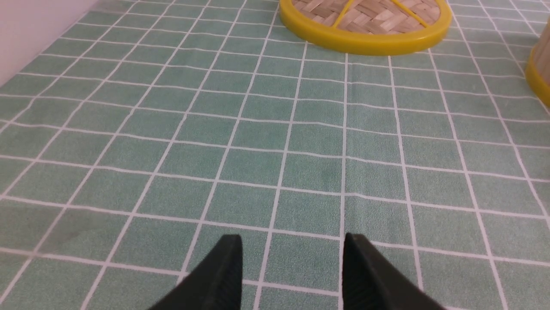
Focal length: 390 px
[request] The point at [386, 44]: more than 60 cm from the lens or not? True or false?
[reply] false
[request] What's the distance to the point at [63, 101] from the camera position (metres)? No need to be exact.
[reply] approx. 0.35 m
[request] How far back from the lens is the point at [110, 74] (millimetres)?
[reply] approx. 391 mm
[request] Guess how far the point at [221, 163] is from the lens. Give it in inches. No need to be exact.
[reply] approx. 12 in
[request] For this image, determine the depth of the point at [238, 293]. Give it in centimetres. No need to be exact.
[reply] approx. 11 cm
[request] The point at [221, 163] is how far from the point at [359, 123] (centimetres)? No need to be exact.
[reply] approx. 13 cm
